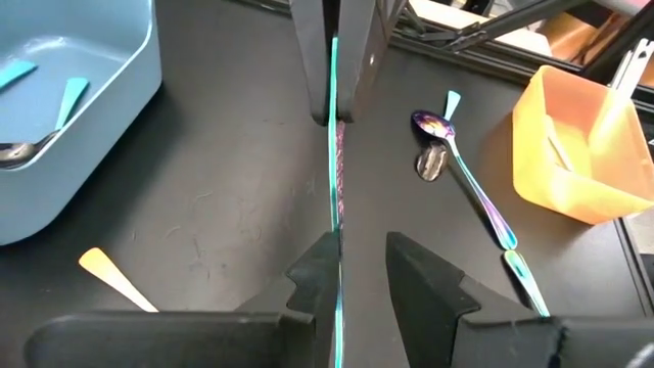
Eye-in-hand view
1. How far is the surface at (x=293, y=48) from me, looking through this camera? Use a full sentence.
The surface at (x=293, y=48) has a depth from the camera of 456 mm.
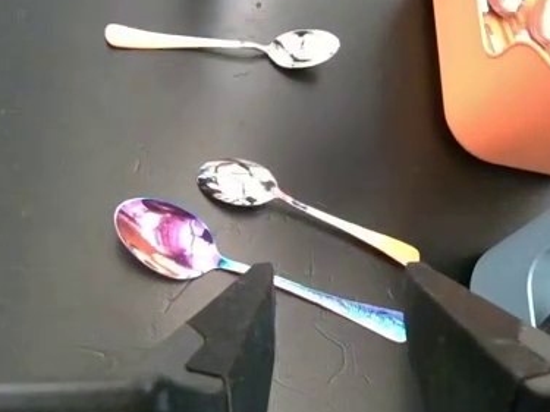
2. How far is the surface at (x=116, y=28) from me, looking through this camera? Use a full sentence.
The surface at (x=116, y=28) has a depth from the camera of 341 mm.
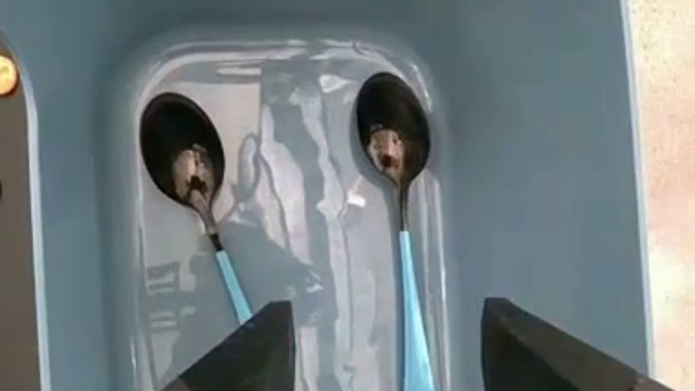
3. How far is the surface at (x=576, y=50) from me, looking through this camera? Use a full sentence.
The surface at (x=576, y=50) has a depth from the camera of 199 mm.
